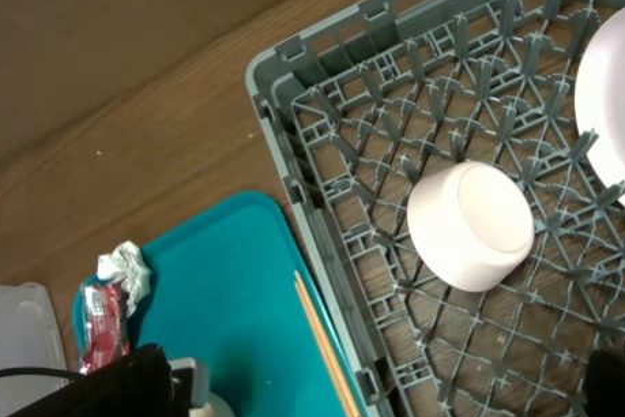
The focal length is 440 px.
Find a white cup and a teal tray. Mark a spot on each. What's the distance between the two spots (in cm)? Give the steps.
White cup: pixel (469, 210), depth: about 36.3 cm
Teal tray: pixel (221, 314), depth: about 52.1 cm
Difference across the image: about 28.8 cm
Depth difference = 52.1 - 36.3 = 15.8 cm
Total distance = sqrt(difference across the image^2 + depth difference^2) = sqrt(28.8^2 + 15.8^2) = 32.8 cm
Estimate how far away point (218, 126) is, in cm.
57.4
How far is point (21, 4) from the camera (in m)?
0.451
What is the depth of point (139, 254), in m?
0.533
